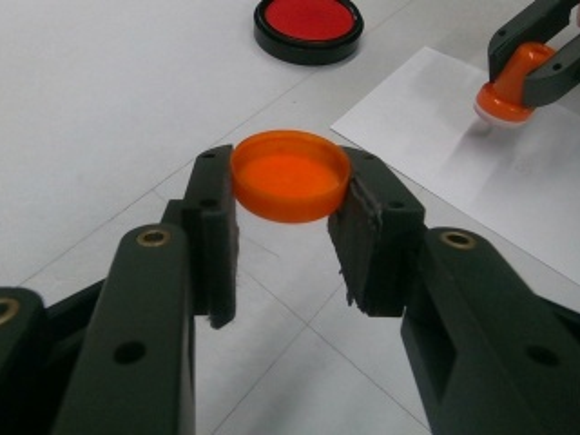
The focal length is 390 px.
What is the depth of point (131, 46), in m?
0.241
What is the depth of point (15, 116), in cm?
20.3
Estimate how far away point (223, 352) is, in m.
0.143
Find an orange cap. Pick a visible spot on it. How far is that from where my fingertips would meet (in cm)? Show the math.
Where the fingertips would meet: at (274, 200), depth ≈ 10.8 cm
Orange cap: at (290, 167), depth ≈ 10.5 cm
Ahead = object depth − fingertip depth = 10.5 − 10.8 = -0.3 cm
Right of the fingertips ≈ 0.4 cm
Down from the fingertips ≈ -0.9 cm
Distance = √(ahead² + right² + down²) = √((-0.3)² + 0.4² + (-0.9)²) = 1.0 cm
